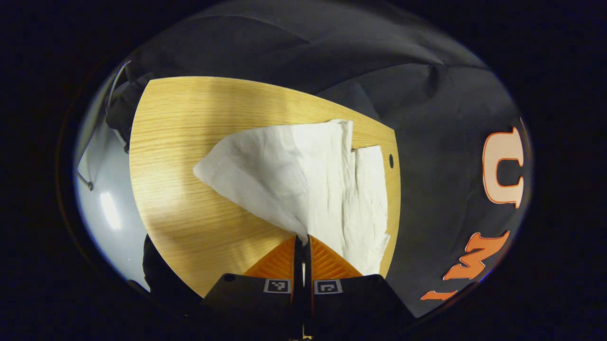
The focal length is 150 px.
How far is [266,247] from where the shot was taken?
0.171 metres

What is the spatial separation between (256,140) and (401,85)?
626 millimetres

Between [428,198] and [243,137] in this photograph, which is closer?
[243,137]

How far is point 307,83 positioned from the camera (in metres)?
0.552

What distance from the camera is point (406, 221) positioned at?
0.569 meters

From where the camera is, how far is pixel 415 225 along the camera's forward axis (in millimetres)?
527

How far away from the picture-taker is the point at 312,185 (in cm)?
22.0

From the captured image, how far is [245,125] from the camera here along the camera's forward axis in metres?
0.162

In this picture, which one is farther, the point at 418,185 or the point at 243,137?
the point at 418,185

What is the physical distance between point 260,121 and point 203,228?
0.518ft

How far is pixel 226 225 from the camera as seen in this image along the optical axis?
0.472 feet

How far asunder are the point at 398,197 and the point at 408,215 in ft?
0.405

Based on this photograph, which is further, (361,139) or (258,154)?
(361,139)

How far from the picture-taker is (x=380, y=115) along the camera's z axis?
57.8 cm

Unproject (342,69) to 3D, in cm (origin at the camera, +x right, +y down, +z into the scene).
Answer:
(14.6, -44.4, 42.9)

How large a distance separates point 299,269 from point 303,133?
18.6cm

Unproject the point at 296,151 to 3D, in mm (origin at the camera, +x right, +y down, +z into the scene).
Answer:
(-10, -34, 201)

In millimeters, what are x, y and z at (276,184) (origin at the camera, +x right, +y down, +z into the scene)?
(-32, 15, 177)

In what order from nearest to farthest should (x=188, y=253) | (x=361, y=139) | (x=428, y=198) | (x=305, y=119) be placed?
1. (x=188, y=253)
2. (x=305, y=119)
3. (x=361, y=139)
4. (x=428, y=198)

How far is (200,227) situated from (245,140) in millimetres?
119

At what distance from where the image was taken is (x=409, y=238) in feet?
1.769

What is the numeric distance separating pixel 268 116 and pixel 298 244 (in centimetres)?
17.3

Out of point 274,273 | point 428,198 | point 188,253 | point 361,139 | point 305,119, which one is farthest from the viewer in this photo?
point 428,198
